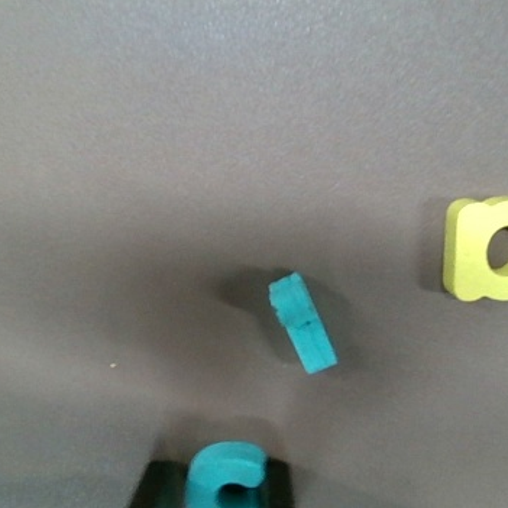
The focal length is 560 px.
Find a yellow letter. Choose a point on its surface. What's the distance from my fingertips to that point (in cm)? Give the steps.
Where the fingertips would meet: at (216, 494), depth ≈ 16.4 cm
Yellow letter: at (473, 222), depth ≈ 12.7 cm
Forward = object depth − fingertip depth = 12.7 − 16.4 = -3.7 cm
Right of the fingertips ≈ 6.1 cm
Down from the fingertips ≈ -7.6 cm
Total distance = √(forward² + right² + down²) = √((-3.7)² + 6.1² + (-7.6)²) = 10.4 cm
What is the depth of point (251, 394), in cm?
14.7
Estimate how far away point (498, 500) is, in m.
0.156
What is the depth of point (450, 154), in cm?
13.0
